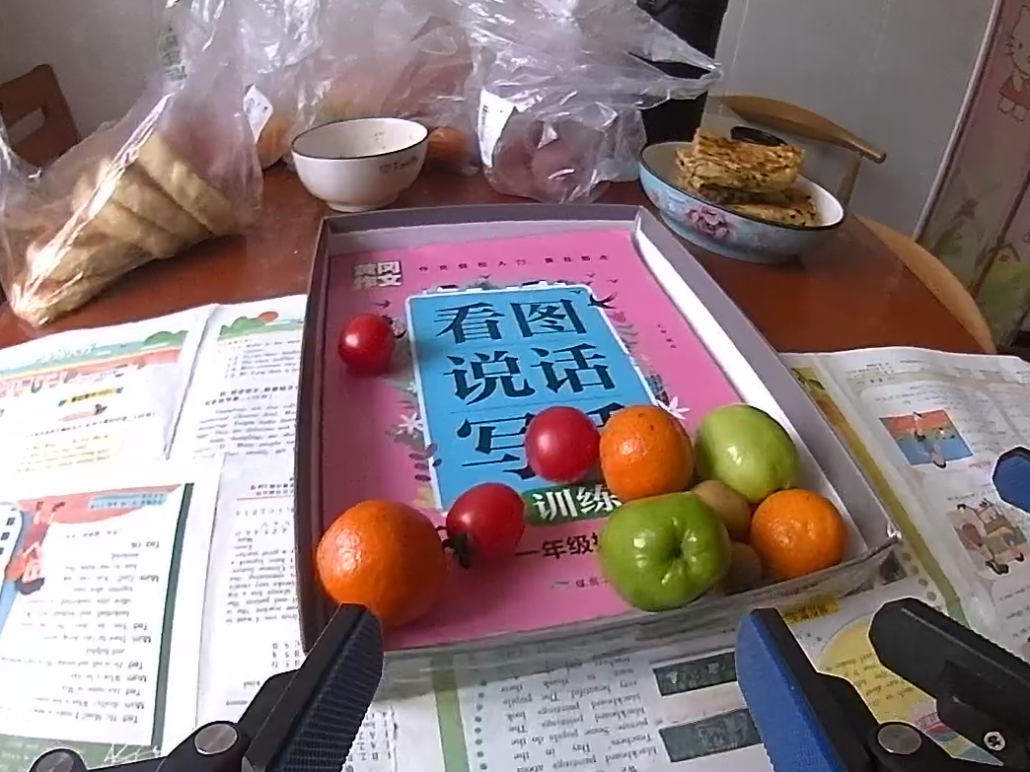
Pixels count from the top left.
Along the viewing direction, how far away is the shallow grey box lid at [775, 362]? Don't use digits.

Thirty centimetres.

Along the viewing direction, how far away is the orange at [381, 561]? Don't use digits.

Eighteen centimetres.

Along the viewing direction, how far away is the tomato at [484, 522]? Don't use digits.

Twenty-one centimetres.

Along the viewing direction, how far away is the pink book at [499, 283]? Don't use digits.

Thirty-seven centimetres.

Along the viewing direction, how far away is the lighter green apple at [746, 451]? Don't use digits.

Twenty-four centimetres.

